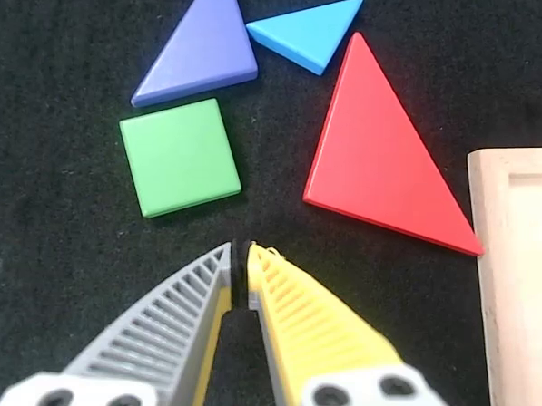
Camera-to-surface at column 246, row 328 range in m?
0.159 meters
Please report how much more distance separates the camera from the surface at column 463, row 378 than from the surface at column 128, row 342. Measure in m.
0.068 meters
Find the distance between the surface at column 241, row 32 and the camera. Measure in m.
0.164 meters
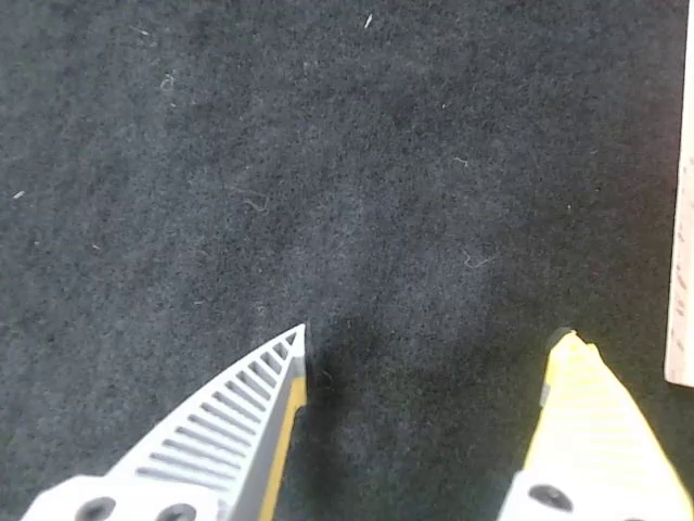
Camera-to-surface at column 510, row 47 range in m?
0.158 meters
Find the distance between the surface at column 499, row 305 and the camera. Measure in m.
0.147 meters
